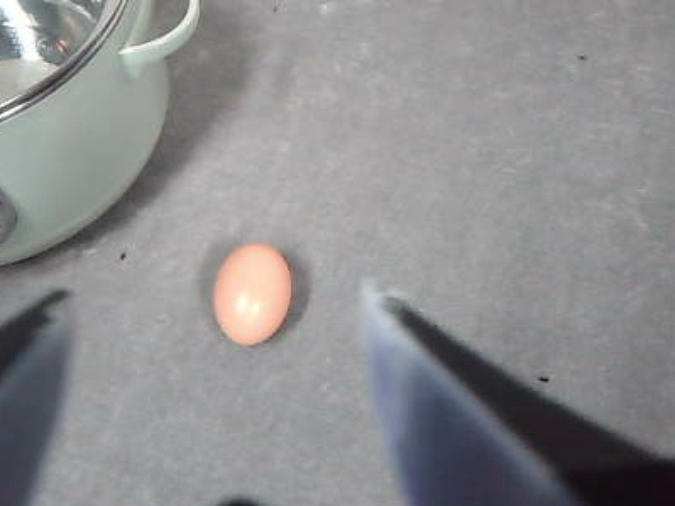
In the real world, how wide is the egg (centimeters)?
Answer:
4.3
